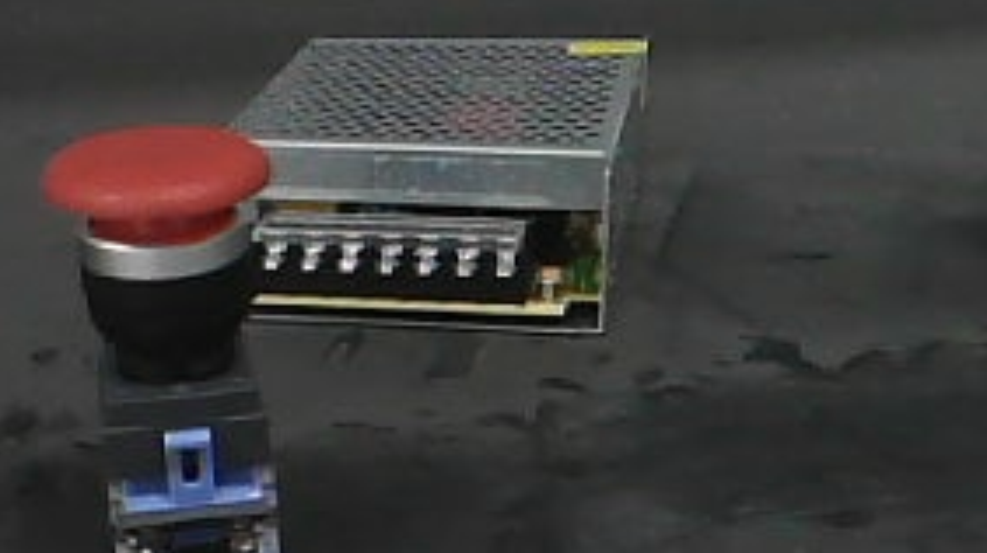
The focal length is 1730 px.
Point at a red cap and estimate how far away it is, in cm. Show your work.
Location: (145, 183)
Endpoints: (43, 185), (264, 185)
Size in pixels = 264 - 43 = 221 px
Real size ~ 3.7 cm
Distance = focal length * real size / size in pixels = 1730 * 3.7 / 221 = 29.0 cm
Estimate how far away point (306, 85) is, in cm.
47.2
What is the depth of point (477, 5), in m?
0.721
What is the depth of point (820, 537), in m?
0.322
